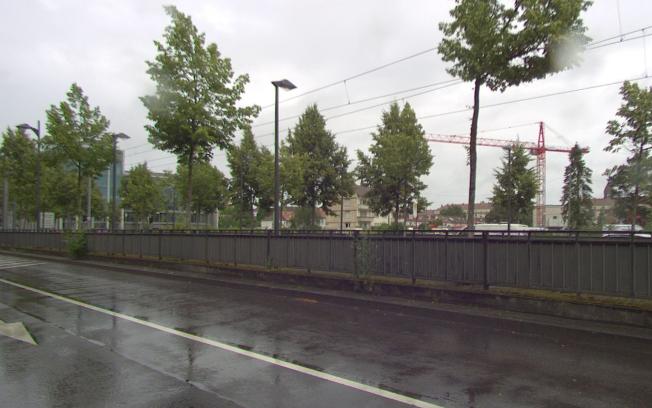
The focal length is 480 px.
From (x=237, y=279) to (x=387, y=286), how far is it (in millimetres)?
4644

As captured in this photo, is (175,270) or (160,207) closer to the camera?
(175,270)

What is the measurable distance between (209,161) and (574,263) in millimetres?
11507

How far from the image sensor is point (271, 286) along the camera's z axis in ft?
33.8

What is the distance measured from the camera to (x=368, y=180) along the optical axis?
3738cm

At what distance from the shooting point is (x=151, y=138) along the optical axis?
1555 cm

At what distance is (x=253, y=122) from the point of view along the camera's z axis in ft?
50.3

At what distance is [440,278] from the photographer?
8.06 meters

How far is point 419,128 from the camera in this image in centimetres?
2334

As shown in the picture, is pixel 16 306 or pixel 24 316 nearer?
pixel 24 316

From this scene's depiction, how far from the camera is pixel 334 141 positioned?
45.7 meters

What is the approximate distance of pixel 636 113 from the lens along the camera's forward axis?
51.1 ft

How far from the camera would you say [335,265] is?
9.91 meters

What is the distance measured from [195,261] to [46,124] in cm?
1248

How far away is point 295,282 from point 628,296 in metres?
6.50

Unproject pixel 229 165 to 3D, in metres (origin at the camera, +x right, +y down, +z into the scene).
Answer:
(-10.32, -4.03, 52.84)

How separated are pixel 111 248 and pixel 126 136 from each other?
4.27 metres

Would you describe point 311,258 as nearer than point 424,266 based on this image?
No

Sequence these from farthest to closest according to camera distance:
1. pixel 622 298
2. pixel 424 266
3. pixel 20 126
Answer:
pixel 20 126 → pixel 424 266 → pixel 622 298

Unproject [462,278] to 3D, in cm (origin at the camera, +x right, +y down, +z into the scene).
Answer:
(223, 118, 763)

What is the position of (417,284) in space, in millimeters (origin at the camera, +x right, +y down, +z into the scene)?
(1608, 1368, 8247)

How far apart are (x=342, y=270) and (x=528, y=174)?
989 inches

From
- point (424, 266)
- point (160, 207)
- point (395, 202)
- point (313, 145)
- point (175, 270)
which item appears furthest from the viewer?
point (160, 207)
